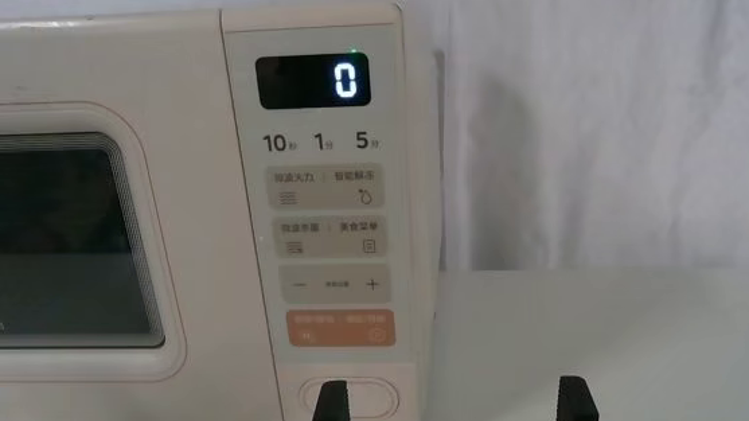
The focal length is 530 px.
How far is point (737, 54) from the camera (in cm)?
55.0
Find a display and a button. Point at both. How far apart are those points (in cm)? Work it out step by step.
Display: at (313, 80), depth ≈ 24.4 cm
Button: at (308, 283), depth ≈ 28.0 cm
Gap in the image plane ≈ 9.9 cm
Depth gap = 28.0 − 24.4 = 3.6 cm
Distance = √(gap in the image plane² + depth gap²) = √(9.9² + 3.6²) = 10.5 cm
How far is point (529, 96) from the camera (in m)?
0.58
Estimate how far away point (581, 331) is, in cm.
43.8
